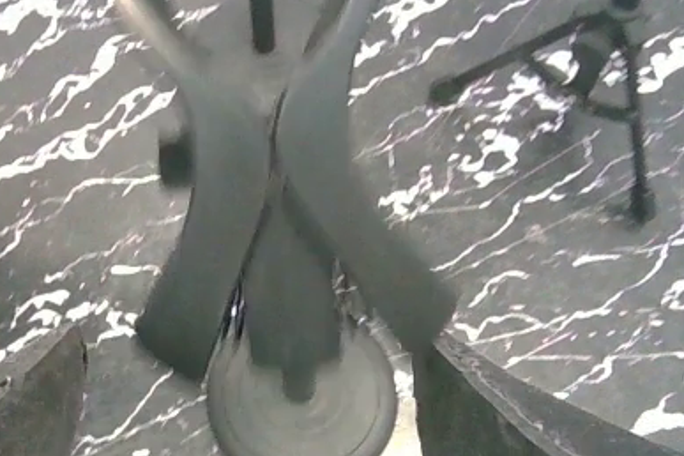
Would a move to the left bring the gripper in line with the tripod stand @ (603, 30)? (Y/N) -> N
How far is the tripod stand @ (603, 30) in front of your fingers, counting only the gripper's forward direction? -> 25.9 cm
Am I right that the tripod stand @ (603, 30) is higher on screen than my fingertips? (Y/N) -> Y
